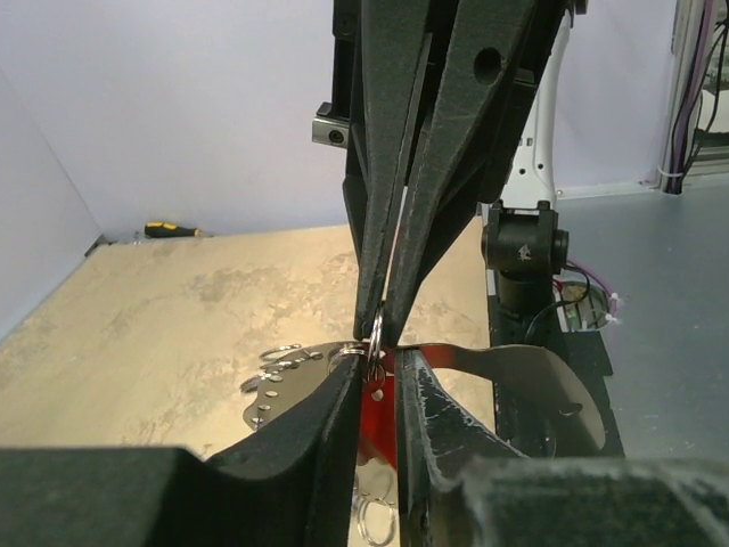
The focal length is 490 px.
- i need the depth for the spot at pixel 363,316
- 13.7 cm
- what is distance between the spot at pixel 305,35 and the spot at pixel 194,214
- 40.5 cm
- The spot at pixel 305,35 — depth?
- 71.9 cm
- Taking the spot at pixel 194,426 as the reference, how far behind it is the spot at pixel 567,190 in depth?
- 22.4 cm
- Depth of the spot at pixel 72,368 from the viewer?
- 68.5 cm
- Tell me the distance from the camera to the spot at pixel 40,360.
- 71.5 cm
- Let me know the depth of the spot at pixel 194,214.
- 95.4 cm
